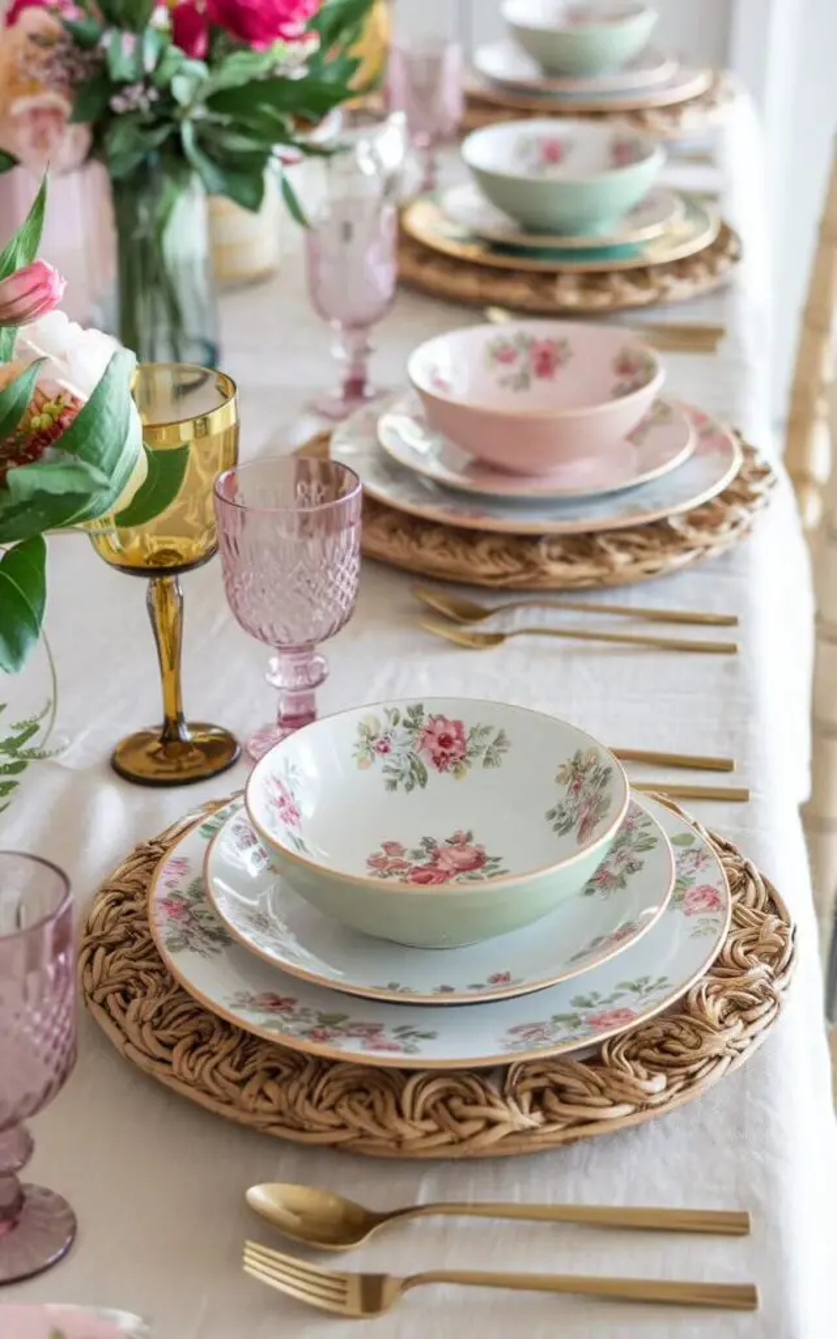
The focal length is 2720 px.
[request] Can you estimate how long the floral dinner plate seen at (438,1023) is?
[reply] about 0.235 m
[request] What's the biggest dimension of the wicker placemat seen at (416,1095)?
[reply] about 0.280 m
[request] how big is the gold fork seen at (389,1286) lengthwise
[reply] about 0.202 m
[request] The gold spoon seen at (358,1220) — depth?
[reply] about 1.110 m
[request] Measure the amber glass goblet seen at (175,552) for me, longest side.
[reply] about 0.222 m
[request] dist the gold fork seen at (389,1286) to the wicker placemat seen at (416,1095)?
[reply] about 0.097 m
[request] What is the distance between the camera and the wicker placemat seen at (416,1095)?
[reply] about 1.151 m
